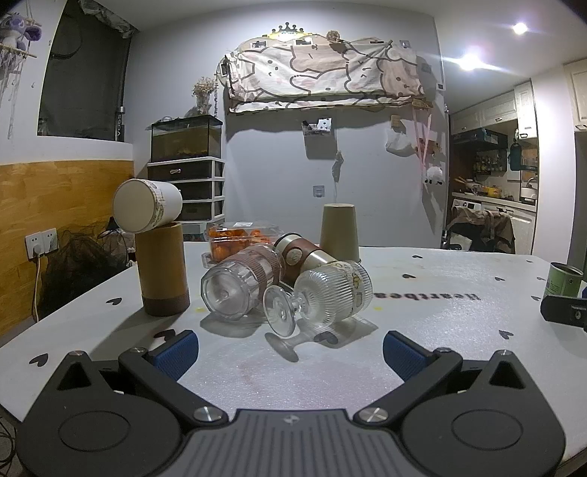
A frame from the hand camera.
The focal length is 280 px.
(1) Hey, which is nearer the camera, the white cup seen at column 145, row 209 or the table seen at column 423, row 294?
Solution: The white cup is in front.
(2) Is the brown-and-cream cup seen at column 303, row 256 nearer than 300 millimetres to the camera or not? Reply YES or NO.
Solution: NO.
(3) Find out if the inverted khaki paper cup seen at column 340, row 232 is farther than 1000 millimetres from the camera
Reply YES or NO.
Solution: NO.
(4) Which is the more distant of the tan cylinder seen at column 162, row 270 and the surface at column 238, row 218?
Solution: The surface at column 238, row 218 sits farther back.
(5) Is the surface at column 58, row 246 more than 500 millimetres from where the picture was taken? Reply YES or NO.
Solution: YES.
